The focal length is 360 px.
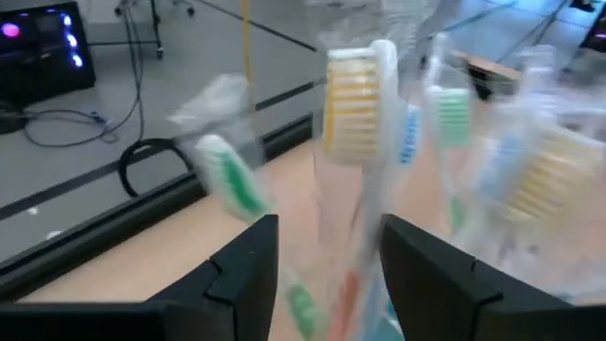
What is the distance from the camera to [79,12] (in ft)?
6.110

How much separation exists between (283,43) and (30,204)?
2.092 meters

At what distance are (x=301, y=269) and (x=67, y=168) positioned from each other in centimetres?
158.3

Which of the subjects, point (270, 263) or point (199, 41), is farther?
point (199, 41)

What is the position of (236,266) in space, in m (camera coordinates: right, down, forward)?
(-0.013, 0.019, 0.072)

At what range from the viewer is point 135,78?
2.142 m

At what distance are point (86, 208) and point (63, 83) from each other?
1018 mm

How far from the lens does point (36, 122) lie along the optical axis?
67.54 inches

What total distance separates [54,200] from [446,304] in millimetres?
1611

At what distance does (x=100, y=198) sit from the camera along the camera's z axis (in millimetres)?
1373

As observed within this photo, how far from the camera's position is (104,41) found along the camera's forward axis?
7.534 ft

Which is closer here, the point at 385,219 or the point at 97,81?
the point at 385,219

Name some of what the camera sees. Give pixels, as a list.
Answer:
- yellow-bristled toothbrush (355,104)

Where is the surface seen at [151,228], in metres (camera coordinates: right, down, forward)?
(-0.121, 0.046, 0.283)

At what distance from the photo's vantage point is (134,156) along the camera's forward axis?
147.3 centimetres

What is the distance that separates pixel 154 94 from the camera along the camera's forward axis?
6.679 ft

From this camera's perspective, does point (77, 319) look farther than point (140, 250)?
No

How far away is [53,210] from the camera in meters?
1.305
